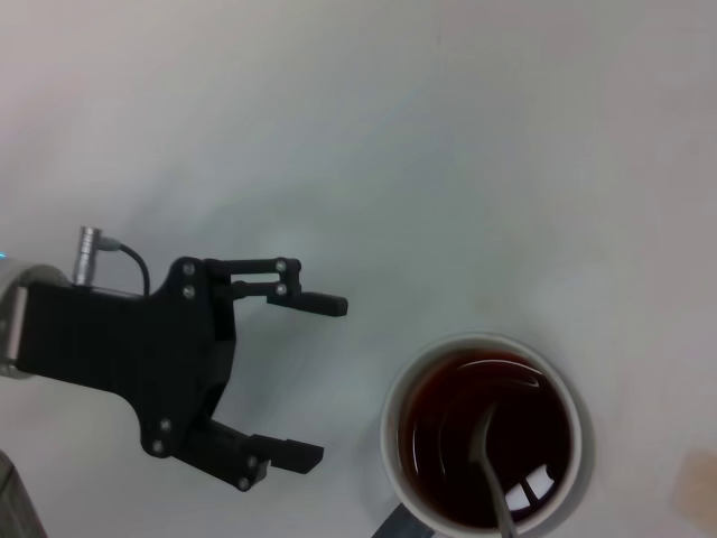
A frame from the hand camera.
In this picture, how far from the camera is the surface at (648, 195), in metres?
It's 0.357 metres away.

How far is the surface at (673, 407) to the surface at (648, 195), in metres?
They're about 0.109 metres apart.

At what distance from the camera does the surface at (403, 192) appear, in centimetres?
It's about 39.4 centimetres away.

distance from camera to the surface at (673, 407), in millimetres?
It's about 325 millimetres away.

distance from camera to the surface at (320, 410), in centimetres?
37.0 centimetres, roughly.

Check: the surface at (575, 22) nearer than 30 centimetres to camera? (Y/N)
N

